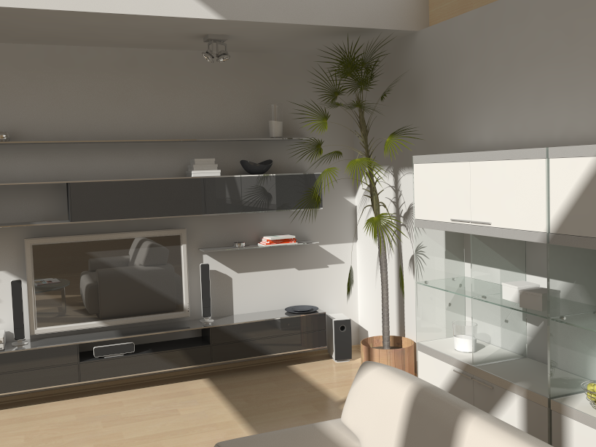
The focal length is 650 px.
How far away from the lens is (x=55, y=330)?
16.2 ft

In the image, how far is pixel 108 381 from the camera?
5201 mm

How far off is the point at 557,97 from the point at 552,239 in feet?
3.02

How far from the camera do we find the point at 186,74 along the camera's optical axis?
17.4 ft

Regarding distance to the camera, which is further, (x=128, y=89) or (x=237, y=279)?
(x=237, y=279)

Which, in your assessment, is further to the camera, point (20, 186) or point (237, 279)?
point (237, 279)

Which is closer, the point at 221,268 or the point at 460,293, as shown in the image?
the point at 460,293

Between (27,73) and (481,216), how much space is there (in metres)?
3.47

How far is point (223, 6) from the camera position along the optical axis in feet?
14.0

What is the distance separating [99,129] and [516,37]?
314cm

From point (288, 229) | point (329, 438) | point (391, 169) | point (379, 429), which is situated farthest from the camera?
point (288, 229)

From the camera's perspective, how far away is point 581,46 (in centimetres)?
342

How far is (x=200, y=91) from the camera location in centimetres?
534

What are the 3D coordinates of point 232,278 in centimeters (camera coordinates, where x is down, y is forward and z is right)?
(47, 555, -57)

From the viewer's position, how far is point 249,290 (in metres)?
5.62

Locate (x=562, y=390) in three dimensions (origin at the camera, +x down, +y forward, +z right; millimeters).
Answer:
(843, 3285, 1336)

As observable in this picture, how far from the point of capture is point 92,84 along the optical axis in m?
5.02

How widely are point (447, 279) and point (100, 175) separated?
2771 mm

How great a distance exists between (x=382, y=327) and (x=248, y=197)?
5.37ft

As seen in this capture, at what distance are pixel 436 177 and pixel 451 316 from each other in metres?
1.04

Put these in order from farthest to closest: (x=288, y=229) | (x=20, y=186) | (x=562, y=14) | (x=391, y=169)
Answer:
(x=288, y=229), (x=391, y=169), (x=20, y=186), (x=562, y=14)

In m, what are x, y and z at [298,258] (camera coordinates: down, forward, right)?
(0.31, 5.77, 0.00)

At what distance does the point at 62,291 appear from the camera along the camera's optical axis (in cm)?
495
